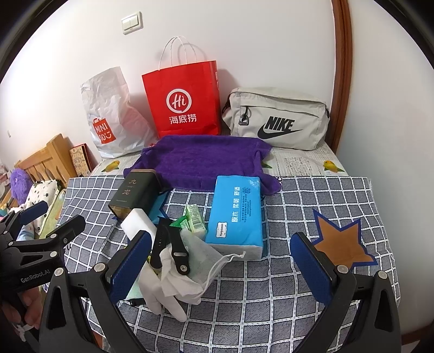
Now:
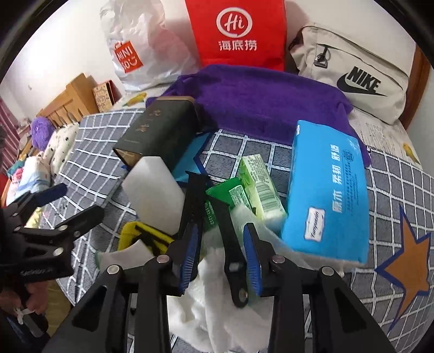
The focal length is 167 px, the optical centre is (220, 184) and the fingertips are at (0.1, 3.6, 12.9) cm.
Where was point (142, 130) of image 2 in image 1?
[126, 193]
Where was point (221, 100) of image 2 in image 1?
[173, 167]
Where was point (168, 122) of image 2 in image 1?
[141, 188]
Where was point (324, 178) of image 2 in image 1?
[227, 206]
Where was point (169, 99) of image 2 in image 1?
[139, 171]
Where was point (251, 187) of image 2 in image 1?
[189, 219]
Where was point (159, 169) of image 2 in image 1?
[143, 215]
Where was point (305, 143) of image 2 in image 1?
[218, 189]
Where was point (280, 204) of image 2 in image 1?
[203, 225]
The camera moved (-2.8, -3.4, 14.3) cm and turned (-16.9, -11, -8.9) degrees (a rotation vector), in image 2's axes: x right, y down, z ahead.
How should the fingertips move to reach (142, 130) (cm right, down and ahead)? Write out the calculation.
Same point in image 1: (126, 193)
Lens distortion: too large to triangulate
Estimated depth ≈ 19.6 cm
Right of the camera ≈ -10.4 cm
Down from the camera ≈ -7.2 cm
From the fingertips = (right, down, depth) - fingertips = (-10.4, -7.2, 19.6) - (0.1, 3.6, 12.9) = (-10.5, -10.8, 6.7) cm
If I closed now, would that point be between the fingertips? no
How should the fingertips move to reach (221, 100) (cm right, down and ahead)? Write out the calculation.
Same point in image 1: (173, 167)
Lens distortion: too large to triangulate
Estimated depth ≈ 30.3 cm
Right of the camera ≈ 0.1 cm
Down from the camera ≈ -16.7 cm
From the fingertips = (right, down, depth) - fingertips = (0.1, -16.7, 30.3) - (0.1, 3.6, 12.9) = (0.0, -20.3, 17.4) cm
If I closed now, would that point be between the fingertips? no
